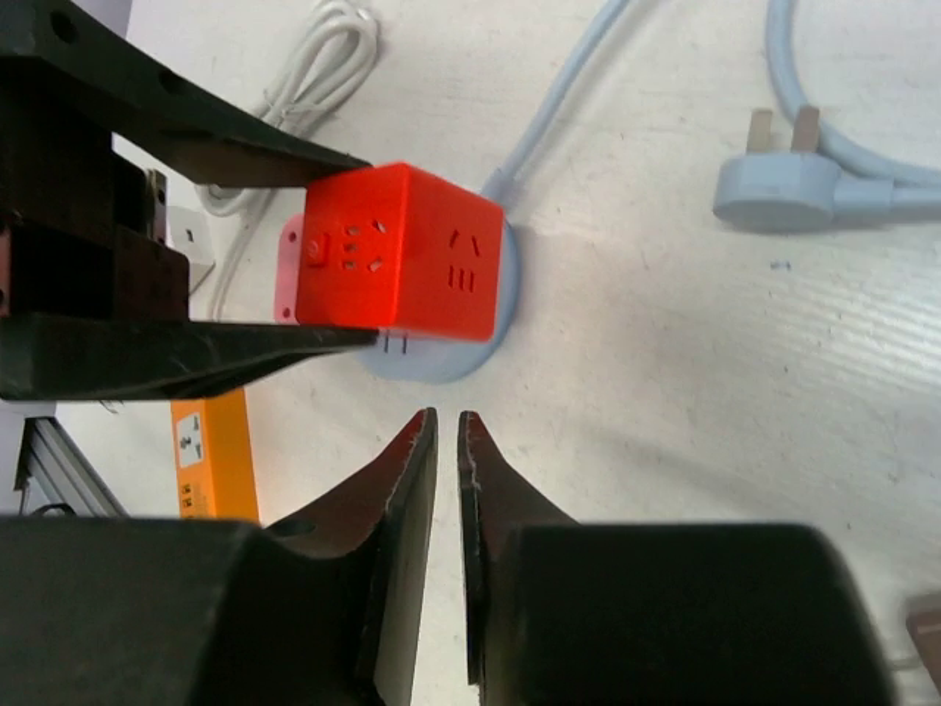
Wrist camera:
Would sliding the plug at <796, 190> rightward in the image start closing the horizontal gap to the red cube socket at <400, 246>? -> no
To swap the places of the plug at <796, 190> and the red cube socket at <400, 246>, which way in the image must the red cube socket at <400, 246> move, left or right? -> right
